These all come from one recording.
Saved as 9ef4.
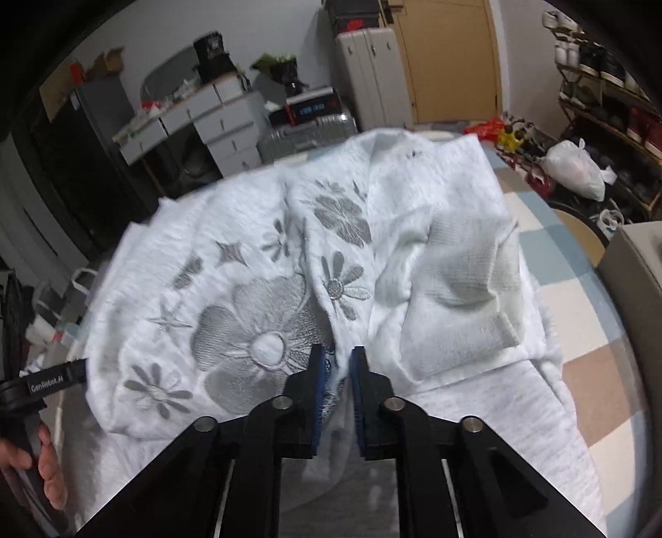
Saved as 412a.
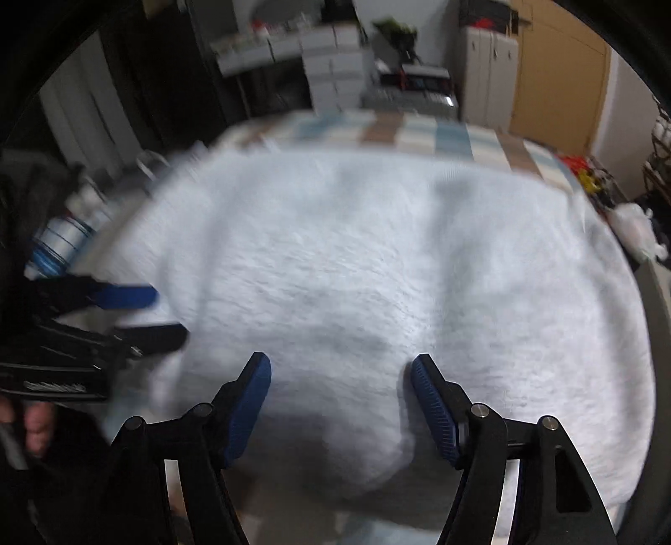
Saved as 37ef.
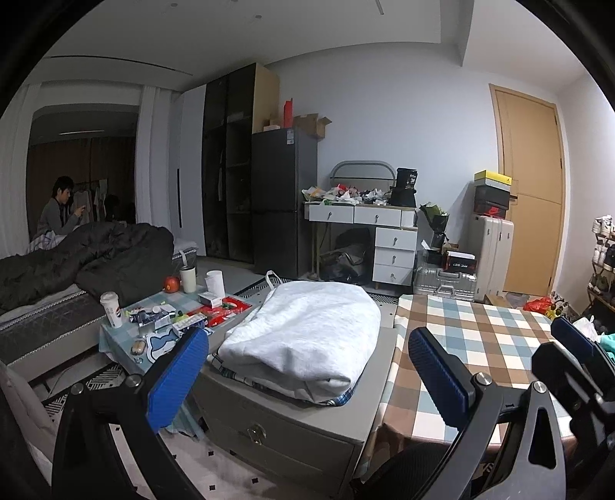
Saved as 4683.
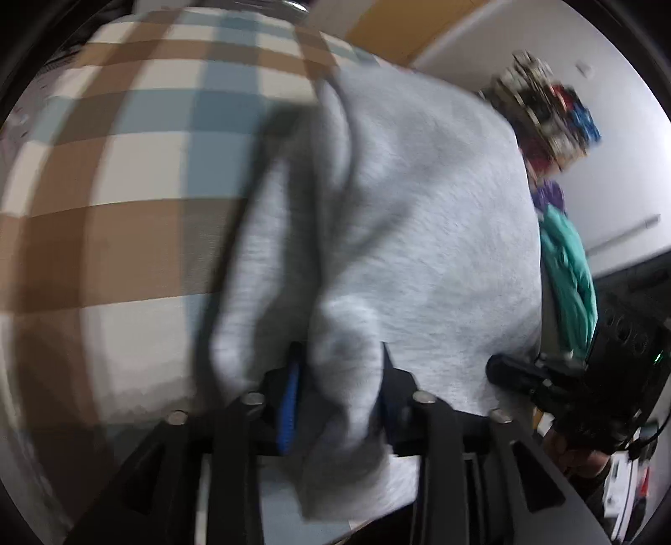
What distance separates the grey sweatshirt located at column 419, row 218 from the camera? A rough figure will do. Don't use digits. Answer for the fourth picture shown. ten centimetres
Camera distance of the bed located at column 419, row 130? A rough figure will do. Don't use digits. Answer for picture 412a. thirty-eight centimetres
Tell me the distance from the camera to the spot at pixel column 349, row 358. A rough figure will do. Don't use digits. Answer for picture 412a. twelve centimetres
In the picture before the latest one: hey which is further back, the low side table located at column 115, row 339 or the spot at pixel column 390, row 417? the low side table located at column 115, row 339
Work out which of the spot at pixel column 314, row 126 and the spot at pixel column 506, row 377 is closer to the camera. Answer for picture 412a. the spot at pixel column 506, row 377
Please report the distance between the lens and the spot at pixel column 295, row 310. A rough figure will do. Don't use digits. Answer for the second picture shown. fourteen centimetres
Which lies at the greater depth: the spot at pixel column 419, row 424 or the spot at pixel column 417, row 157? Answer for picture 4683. the spot at pixel column 417, row 157
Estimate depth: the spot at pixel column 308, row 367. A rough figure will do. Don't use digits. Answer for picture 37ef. twenty-six centimetres
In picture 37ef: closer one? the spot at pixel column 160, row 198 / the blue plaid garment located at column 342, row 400 the blue plaid garment located at column 342, row 400
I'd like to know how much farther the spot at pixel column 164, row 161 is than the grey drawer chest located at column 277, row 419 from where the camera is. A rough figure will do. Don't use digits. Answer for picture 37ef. one hundred seventy-six centimetres
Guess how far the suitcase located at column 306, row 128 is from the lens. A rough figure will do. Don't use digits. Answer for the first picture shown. ninety-one centimetres
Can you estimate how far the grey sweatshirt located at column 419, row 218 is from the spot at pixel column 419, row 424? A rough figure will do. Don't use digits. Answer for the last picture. eight centimetres
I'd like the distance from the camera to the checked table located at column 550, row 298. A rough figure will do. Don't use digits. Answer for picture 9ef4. fourteen centimetres
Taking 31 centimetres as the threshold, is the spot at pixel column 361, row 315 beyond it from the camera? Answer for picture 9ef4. no
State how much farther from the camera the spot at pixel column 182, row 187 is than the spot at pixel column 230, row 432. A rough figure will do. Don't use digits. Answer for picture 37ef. one hundred seventy-eight centimetres
